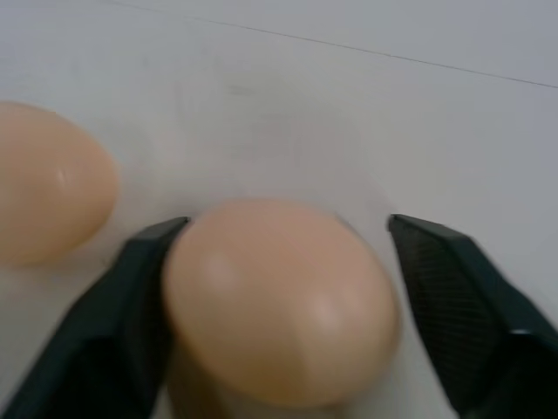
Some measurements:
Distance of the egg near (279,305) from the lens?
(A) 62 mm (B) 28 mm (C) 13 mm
(A)
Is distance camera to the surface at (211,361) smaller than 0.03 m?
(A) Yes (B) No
(B)
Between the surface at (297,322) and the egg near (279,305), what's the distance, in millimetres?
4 mm.
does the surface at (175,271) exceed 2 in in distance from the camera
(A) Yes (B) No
(A)
